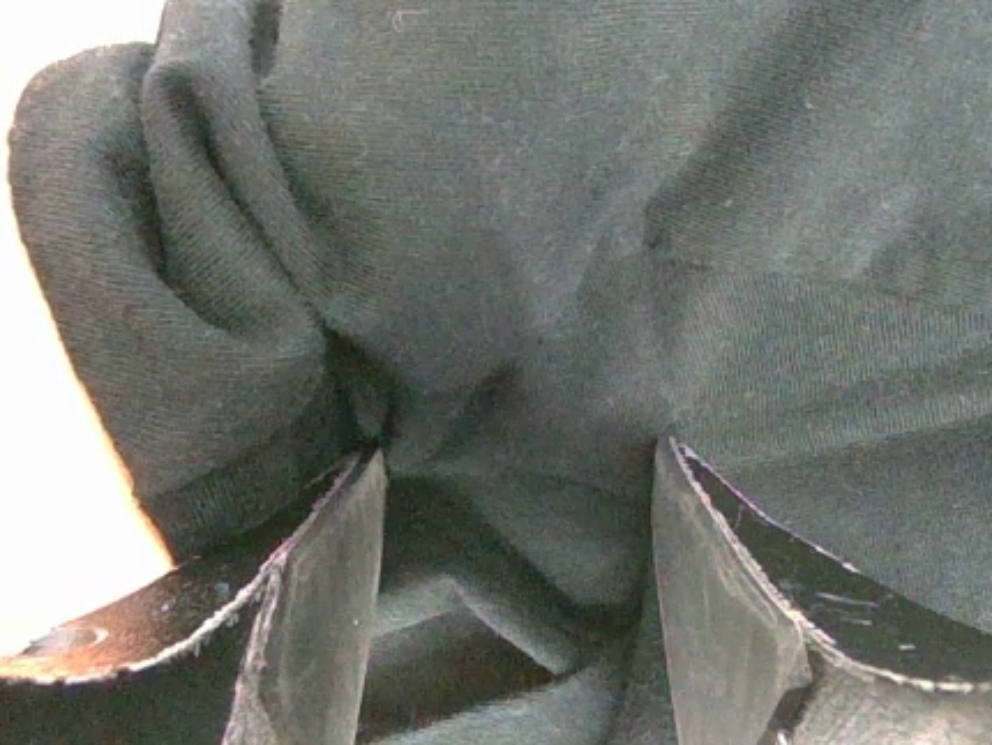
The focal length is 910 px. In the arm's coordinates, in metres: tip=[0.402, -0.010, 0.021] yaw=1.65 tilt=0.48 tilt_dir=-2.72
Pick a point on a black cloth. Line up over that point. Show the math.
Black cloth: pixel (799, 139)
Going straight down, the gripper lands at: (512, 469)
Gap right in the image ~ 0.040 m
Gap up in the image ~ 0.056 m
Image right, in the arm's axes = (cos(yaw), sin(yaw)) = (cos(1.65), sin(1.65)) = (-0.079, 0.997)
Image up, in the arm's axes = (-sin(yaw), cos(yaw)) = (-0.997, -0.079)
Move = gap right * image right + gap up * image up = 0.040 * (-0.079, 0.997) + 0.056 * (-0.997, -0.079) = (-0.059, 0.035) m
New position = tip + move = (0.402, -0.010) + (-0.059, 0.035) = (0.343, 0.025) m
Length of the move = sqrt((-0.059)**2 + 0.035**2) = 0.069 m
Lined up to begin with (within 0.02 m)? 0.069 >= 0.02, so no
